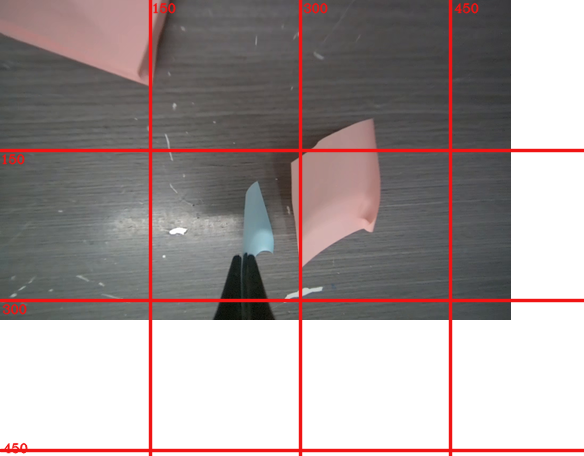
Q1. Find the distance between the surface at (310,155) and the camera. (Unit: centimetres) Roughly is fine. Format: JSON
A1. {"answer_cm": 13}

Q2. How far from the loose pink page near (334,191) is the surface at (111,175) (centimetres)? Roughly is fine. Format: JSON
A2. {"answer_cm": 15}

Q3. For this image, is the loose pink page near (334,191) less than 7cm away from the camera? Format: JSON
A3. {"answer": false}

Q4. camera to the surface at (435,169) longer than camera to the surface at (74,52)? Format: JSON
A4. {"answer": true}

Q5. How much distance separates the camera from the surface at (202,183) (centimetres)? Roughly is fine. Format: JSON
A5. {"answer_cm": 13}

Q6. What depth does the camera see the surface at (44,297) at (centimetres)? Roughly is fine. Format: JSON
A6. {"answer_cm": 13}

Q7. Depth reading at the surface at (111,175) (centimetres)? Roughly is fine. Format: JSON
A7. {"answer_cm": 12}

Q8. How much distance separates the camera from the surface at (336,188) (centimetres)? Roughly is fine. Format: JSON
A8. {"answer_cm": 13}

